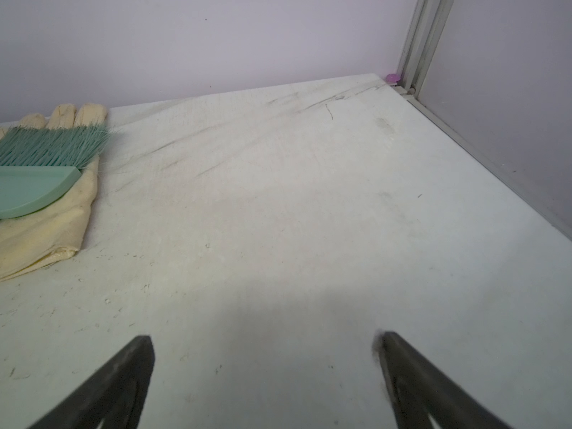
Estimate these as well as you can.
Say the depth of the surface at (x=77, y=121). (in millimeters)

274 millimeters

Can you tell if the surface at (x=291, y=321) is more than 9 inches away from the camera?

nope

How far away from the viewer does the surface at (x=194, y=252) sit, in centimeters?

18.1 centimeters

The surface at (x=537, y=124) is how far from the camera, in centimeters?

25.4 centimeters

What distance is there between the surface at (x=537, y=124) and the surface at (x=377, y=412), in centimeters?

28.8 centimeters

